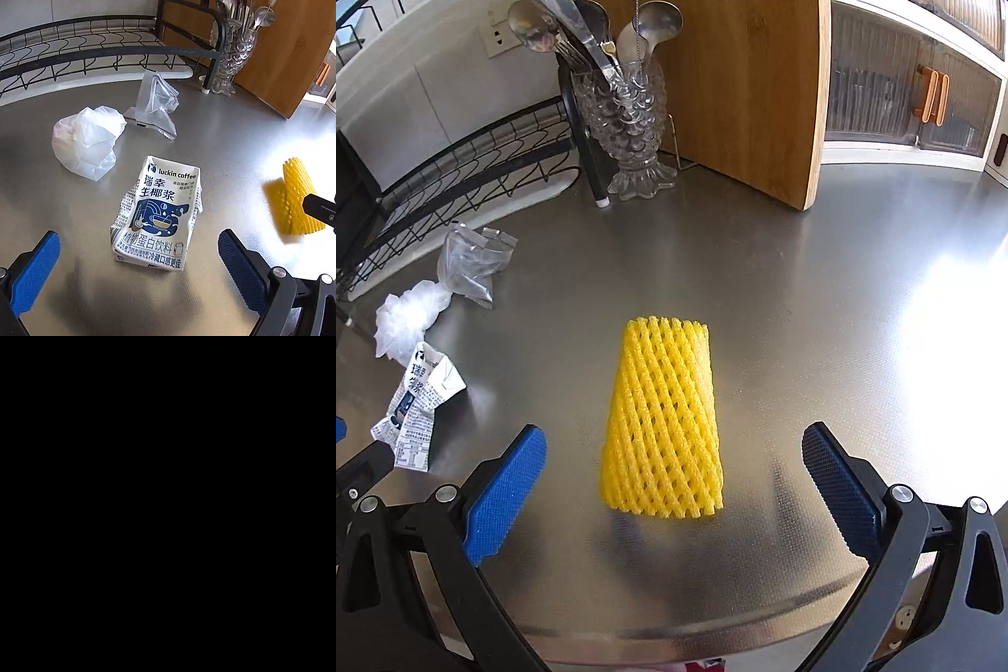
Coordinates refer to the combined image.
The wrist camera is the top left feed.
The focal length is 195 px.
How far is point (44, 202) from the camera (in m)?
0.156
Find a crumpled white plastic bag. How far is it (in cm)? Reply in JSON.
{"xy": [86, 141], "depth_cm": 15.0}
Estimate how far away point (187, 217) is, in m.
0.132
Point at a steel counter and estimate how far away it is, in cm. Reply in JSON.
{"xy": [13, 201], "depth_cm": 15.2}
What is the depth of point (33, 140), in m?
0.193
